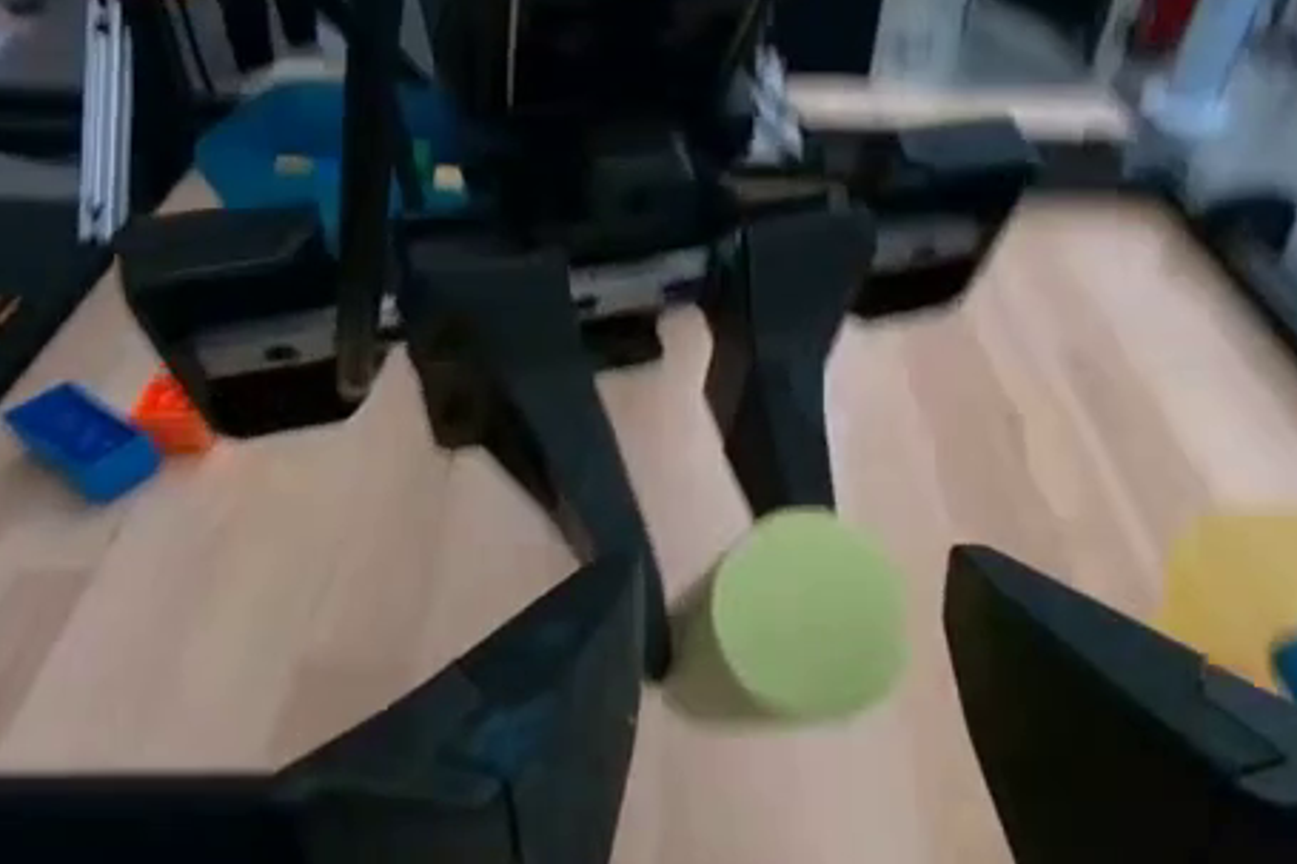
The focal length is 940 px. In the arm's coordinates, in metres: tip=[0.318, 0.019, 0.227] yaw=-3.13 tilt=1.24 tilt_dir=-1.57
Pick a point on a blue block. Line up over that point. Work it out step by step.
Blue block: pixel (84, 443)
Where the gripper would land: (781, 709)
Error right in the picture ≈ -0.279 m
Error up in the picture ≈ 0.243 m
Picture right, in the arm's axes = (cos(yaw), sin(yaw)) = (cos(-3.13), sin(-3.13)) = (-1.000, -0.012)
Picture up, in the arm's axes = (-sin(yaw), cos(yaw)) = (0.012, -1.000)
Move = error right * picture right + error up * picture up = -0.279 * (-1.000, -0.012) + 0.243 * (0.012, -1.000) = (0.282, -0.240) m
New position = tip + move = (0.318, 0.019) + (0.282, -0.240) = (0.600, -0.221) m
Length of the move = sqrt(0.282^2 + (-0.240)^2) = 0.370 m
Already lined up (within 0.02 m)? 0.370 >= 0.02, so no
